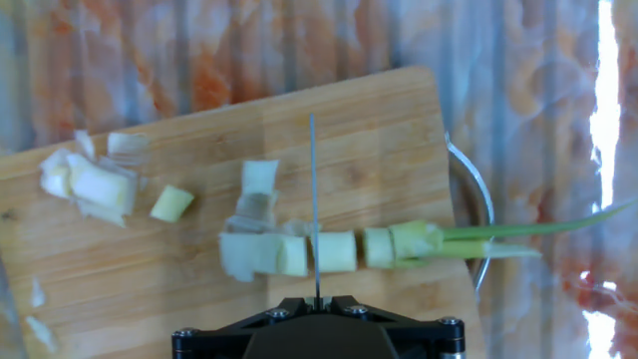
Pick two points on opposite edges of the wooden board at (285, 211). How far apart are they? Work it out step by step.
Physical span ≈ 33.4 cm
Opposite edges: (8, 274), (446, 175)
Span in pixels = sqrt((446 - 8)^2 + (274 - 175)^2) = 449 px
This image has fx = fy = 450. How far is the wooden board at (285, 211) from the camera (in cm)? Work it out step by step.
Distance from the camera = focal length * physical span / span in pixels = 450 * 33.4 / 449 = 33.5 cm
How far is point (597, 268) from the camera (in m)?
0.361
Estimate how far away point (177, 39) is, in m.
0.340
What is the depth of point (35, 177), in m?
0.328
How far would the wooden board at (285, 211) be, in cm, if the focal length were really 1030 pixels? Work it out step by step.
Distance from the camera = focal length * physical span / span in pixels = 1030 * 33.4 / 449 = 76.6 cm
